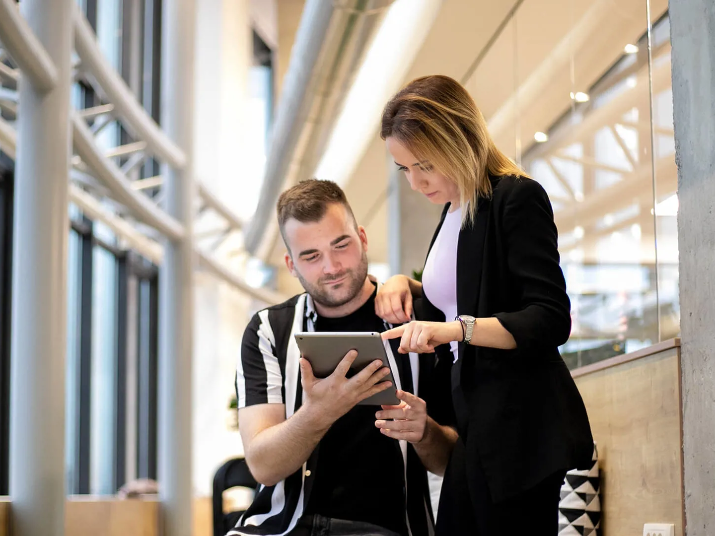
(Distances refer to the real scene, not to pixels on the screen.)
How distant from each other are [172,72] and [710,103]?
25.2ft

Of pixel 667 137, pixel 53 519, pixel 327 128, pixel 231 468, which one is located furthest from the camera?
pixel 327 128

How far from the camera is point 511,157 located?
194 inches

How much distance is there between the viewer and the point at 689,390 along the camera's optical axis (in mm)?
2316

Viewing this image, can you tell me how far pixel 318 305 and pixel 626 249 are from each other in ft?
4.02

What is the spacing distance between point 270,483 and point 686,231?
1263 millimetres

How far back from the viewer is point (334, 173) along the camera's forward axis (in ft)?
30.1

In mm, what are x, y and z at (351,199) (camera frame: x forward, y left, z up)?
(9699, 63, 706)

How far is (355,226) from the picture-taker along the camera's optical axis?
9.20 ft

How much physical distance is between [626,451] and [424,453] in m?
0.78

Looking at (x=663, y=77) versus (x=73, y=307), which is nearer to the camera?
(x=663, y=77)

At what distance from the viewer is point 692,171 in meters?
2.32

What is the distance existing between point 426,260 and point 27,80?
3.46 meters

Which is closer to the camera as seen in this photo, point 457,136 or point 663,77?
point 457,136

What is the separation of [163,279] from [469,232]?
7.19m

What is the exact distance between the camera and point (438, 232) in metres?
2.33

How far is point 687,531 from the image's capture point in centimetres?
233

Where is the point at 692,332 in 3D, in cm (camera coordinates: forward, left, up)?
(230, -82, -16)

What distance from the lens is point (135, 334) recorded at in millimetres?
12076

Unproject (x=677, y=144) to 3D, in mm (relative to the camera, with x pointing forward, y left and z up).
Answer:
(2423, -827, 319)

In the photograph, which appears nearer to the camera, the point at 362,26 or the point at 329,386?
the point at 329,386

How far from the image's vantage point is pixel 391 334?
203cm

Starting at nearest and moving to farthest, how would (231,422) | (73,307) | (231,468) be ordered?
(231,468) < (73,307) < (231,422)
